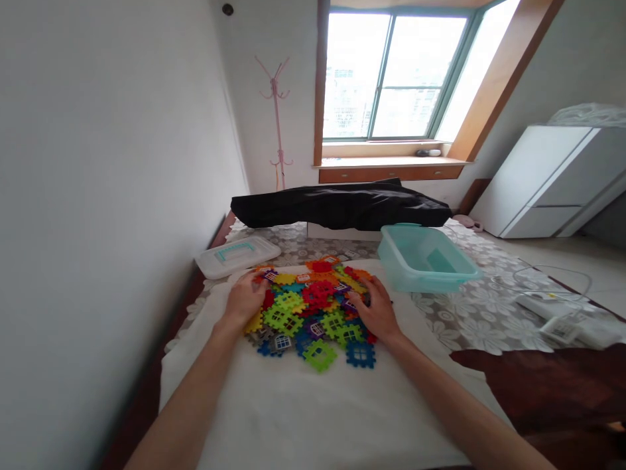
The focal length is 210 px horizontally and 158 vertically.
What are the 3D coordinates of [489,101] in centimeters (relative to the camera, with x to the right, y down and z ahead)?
(149.0, -150.4, 180.8)

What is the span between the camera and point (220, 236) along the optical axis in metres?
0.80

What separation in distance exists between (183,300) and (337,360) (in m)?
0.41

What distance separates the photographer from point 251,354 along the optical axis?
1.323 feet

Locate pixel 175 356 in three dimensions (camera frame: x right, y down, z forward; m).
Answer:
(-0.261, 0.303, 0.393)

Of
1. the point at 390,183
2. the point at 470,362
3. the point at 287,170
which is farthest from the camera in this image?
the point at 287,170

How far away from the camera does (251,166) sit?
1677 mm

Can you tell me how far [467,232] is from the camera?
2.875 feet

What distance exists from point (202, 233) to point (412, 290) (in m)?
0.73

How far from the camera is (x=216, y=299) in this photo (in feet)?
1.67

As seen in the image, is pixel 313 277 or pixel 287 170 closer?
pixel 313 277

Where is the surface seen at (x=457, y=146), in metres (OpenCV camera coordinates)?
(1.483, -1.226, 2.218)

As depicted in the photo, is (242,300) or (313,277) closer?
(242,300)

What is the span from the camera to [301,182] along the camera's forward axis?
1.83 meters

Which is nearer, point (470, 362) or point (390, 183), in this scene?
point (470, 362)

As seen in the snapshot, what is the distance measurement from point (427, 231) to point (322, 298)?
1.406 ft

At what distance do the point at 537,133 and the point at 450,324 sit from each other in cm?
239.5

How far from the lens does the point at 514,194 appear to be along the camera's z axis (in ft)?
6.85

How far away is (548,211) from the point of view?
6.892 feet

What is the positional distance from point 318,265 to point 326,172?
5.304 feet

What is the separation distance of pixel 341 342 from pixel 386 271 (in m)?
0.29

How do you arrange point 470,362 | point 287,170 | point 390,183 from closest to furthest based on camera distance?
1. point 470,362
2. point 390,183
3. point 287,170

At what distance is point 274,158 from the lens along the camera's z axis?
5.280 ft
